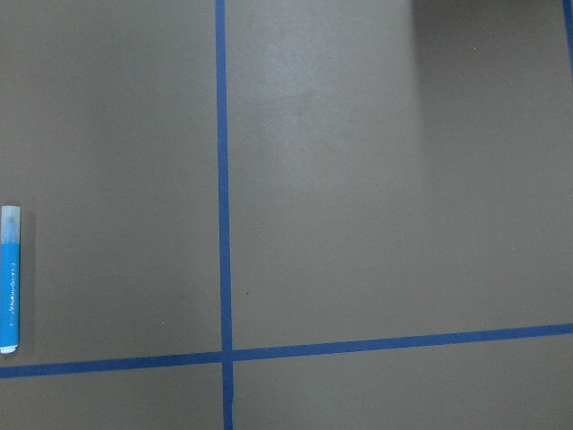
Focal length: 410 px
[request] is the spot at <273, 281> closer than 0.2 m to the camera
Format: JSON
[reply] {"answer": false}
[request] Tell me how far it is between the spot at <448, 153> and the spot at <277, 202>. I need it in m. Format: JSON
[reply] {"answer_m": 0.190}
[request] From this vantage point, how far off is the spot at <277, 202> (m)? Format: JSON
[reply] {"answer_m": 0.415}
[request] Report the depth value at the spot at <474, 306>. I need it in m. Format: JSON
[reply] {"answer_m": 0.415}
